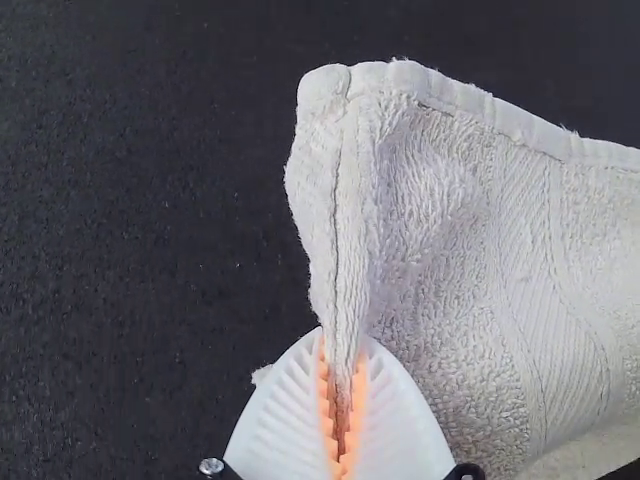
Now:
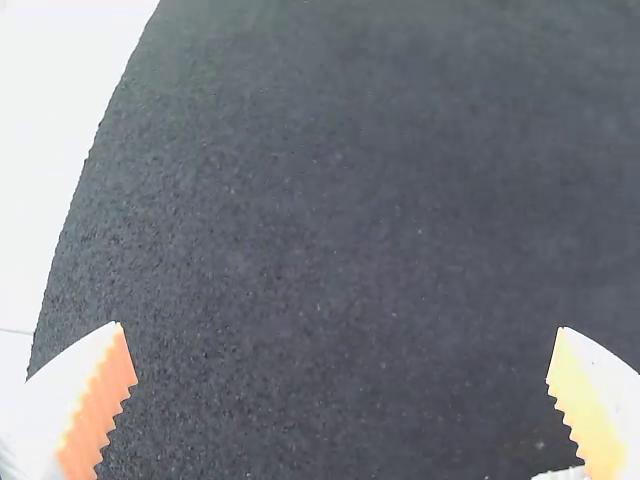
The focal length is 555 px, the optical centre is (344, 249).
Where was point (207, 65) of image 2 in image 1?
out of view
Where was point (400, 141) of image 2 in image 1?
out of view
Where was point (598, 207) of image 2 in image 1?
out of view
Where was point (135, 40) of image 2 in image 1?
out of view
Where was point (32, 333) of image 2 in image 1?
out of view
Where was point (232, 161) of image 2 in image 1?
out of view
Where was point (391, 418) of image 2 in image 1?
[184, 276]
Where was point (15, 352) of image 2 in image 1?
out of view
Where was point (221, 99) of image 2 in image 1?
out of view
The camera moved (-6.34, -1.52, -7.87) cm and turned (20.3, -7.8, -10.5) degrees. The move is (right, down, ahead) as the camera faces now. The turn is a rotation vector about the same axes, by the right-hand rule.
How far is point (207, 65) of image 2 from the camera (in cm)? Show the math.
In image 1: out of view, so can't triangulate
Estimated depth ≈ 41.4 cm
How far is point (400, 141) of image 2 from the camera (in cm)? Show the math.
In image 1: out of view, so can't triangulate
Estimated depth ≈ 37.5 cm
